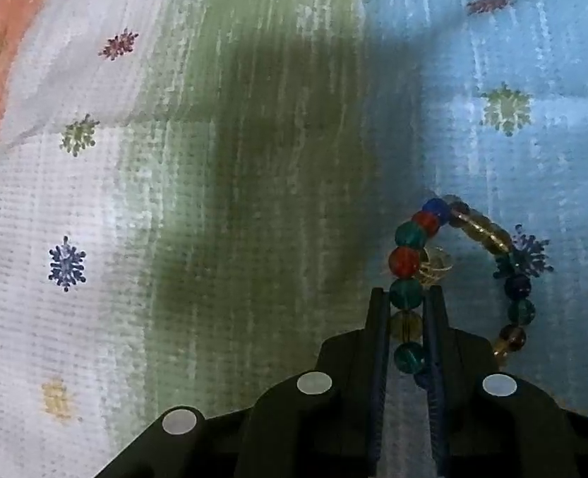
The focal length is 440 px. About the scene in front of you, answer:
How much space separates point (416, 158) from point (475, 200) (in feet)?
0.089

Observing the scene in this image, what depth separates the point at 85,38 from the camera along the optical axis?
0.689ft

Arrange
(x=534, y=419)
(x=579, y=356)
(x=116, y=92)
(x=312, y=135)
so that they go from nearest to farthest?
(x=534, y=419) < (x=579, y=356) < (x=312, y=135) < (x=116, y=92)

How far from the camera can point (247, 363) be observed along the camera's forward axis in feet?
0.491

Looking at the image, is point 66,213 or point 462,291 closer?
point 462,291

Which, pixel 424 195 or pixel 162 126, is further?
pixel 162 126

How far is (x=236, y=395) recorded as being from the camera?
14.8cm

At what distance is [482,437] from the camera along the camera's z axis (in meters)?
0.064

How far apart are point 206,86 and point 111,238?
0.077 metres

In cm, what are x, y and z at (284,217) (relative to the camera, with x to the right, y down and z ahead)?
(-0.3, -0.8, 16.1)

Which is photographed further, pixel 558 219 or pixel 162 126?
pixel 162 126

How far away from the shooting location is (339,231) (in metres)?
0.155

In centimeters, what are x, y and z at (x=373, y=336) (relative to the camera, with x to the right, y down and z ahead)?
(1.7, 2.2, 9.6)

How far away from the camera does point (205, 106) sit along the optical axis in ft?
0.588

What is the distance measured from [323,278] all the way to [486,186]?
6.8cm

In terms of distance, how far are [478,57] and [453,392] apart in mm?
141

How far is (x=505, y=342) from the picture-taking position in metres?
0.132

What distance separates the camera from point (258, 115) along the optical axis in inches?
6.85

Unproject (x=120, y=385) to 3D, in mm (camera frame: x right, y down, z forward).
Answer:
(-72, 58, 157)

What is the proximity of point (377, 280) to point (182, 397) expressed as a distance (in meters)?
0.084

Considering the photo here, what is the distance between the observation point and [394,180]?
0.155 m

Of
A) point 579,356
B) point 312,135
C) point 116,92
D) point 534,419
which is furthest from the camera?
point 116,92

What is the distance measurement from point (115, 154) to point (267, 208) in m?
0.078
